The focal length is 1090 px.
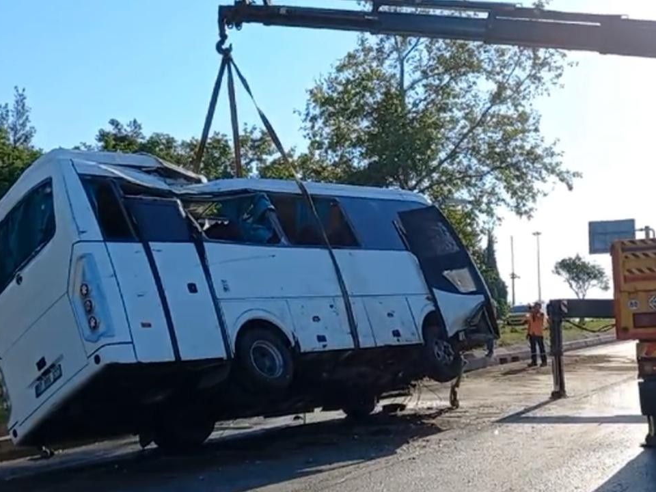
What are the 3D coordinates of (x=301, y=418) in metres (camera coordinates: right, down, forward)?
(-0.40, 2.61, 16.45)

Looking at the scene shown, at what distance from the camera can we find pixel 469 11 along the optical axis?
1535 centimetres

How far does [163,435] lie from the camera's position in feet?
41.7

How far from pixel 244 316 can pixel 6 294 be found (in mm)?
2520

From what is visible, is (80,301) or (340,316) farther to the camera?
(340,316)

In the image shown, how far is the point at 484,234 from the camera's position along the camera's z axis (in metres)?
31.8

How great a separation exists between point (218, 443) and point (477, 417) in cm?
354

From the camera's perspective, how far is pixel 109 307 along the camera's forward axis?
34.0 ft

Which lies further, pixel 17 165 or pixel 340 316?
pixel 17 165

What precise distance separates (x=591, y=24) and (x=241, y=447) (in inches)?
302

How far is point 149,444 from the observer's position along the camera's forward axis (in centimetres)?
1352

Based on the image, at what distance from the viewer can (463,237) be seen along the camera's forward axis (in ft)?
99.6

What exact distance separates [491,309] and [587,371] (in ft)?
27.7

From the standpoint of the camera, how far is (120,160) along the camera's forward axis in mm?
11993

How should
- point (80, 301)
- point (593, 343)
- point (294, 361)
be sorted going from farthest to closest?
point (593, 343) > point (294, 361) > point (80, 301)

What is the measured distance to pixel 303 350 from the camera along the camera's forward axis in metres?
12.4

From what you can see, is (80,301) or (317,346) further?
(317,346)

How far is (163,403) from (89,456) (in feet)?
5.86

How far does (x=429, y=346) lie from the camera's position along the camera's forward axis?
14.1 metres

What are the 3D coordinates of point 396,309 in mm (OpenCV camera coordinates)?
(870, 809, 13784)

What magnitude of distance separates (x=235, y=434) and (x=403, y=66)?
56.8 feet

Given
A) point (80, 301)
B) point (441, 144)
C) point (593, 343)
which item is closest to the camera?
point (80, 301)

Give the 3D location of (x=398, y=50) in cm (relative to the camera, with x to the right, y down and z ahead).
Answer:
(195, -544, 3033)
